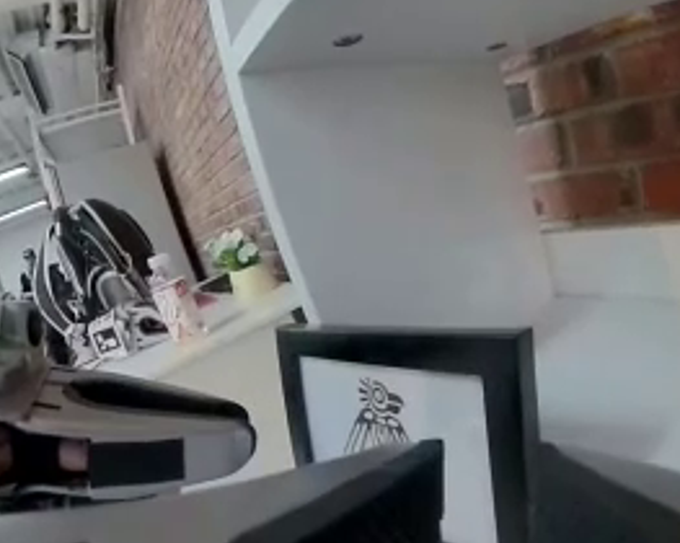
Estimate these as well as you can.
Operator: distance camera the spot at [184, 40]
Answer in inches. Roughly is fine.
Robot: Approximately 50 inches.
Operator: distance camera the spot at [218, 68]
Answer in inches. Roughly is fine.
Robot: Approximately 42 inches.
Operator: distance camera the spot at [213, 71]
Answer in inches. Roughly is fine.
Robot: Approximately 44 inches.
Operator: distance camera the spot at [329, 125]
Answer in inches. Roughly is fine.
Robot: Approximately 9 inches.
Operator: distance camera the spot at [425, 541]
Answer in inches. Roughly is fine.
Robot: Approximately 4 inches.
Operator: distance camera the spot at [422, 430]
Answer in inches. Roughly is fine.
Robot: Approximately 6 inches.
